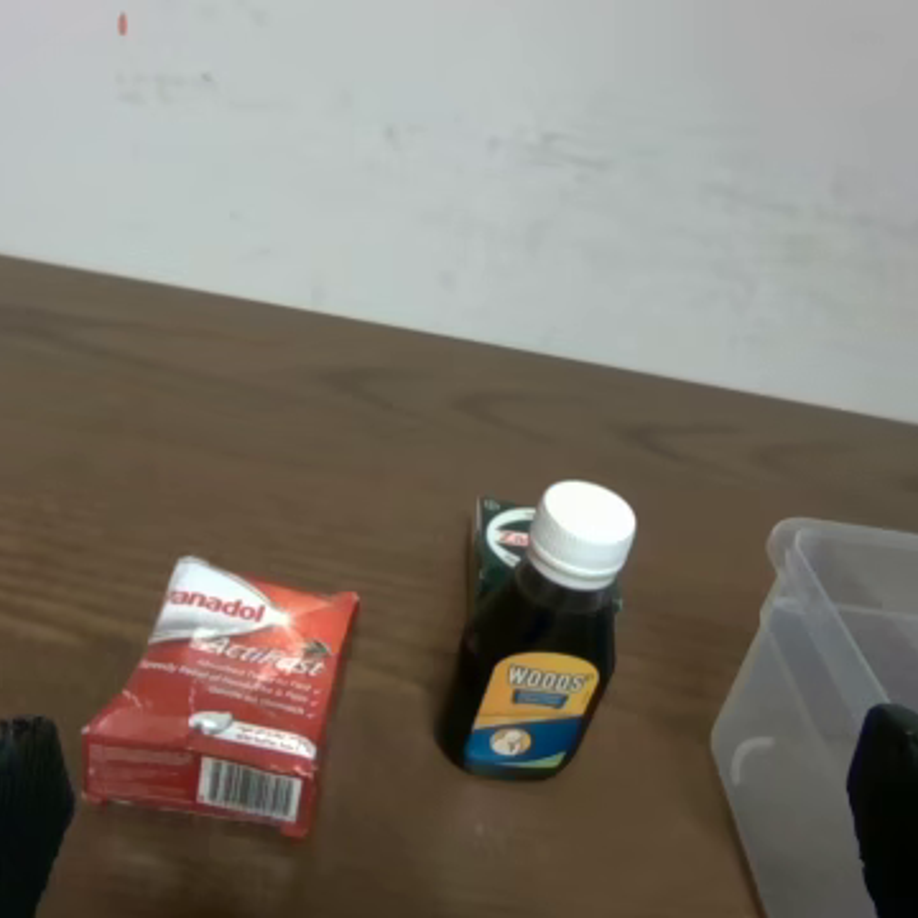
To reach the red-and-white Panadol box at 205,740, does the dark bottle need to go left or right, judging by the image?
left
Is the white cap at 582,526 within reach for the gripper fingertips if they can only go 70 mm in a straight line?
no
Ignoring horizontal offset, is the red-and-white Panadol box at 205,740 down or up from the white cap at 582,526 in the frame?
down
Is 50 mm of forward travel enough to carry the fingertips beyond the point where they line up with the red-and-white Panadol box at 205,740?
no
